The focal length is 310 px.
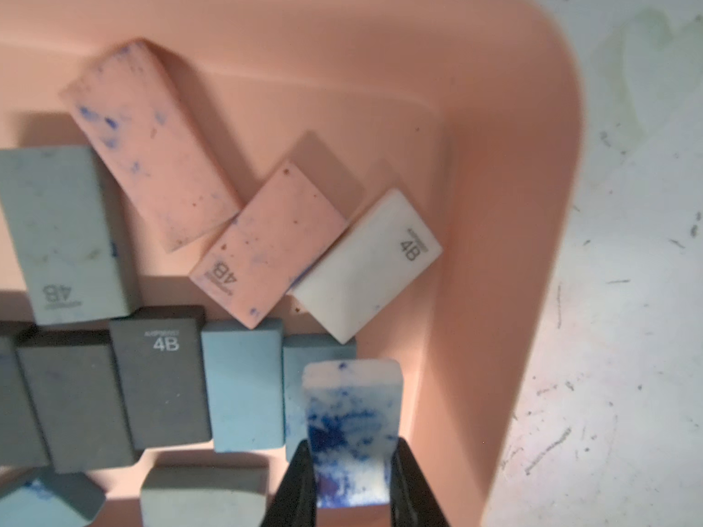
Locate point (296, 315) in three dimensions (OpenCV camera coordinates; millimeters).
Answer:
(-19, 17, 107)

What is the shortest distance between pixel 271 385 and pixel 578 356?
4.97 inches

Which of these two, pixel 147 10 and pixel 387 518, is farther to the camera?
pixel 387 518

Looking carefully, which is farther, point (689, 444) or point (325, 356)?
point (689, 444)

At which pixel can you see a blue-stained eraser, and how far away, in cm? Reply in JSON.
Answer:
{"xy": [351, 407], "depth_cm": 7.5}

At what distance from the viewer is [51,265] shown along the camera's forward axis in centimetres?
8.3

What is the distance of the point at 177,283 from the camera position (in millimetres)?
99

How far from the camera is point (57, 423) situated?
94 mm

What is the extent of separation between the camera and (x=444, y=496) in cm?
10.1

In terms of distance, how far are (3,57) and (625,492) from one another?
290 mm

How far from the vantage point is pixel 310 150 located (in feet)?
0.31

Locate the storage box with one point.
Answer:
[495,238]

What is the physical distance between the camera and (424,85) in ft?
0.29

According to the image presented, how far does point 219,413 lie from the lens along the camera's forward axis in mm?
103

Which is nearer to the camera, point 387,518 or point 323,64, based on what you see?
point 323,64

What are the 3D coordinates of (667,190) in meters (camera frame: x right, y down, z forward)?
(0.116, -0.025, 0.118)

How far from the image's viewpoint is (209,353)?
3.80 inches

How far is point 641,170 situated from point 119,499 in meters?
0.23
